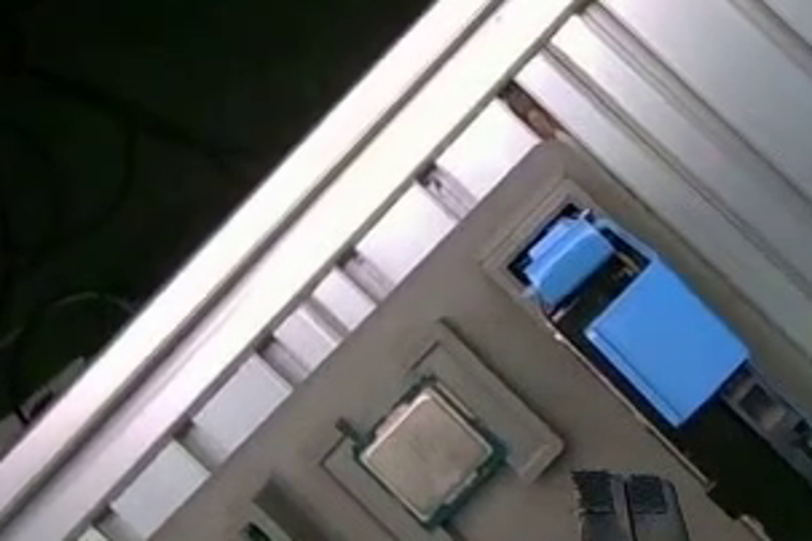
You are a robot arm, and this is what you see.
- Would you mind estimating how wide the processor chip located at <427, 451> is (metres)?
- Roughly 0.035 metres
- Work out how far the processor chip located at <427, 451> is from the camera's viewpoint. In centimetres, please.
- Roughly 33.8 centimetres
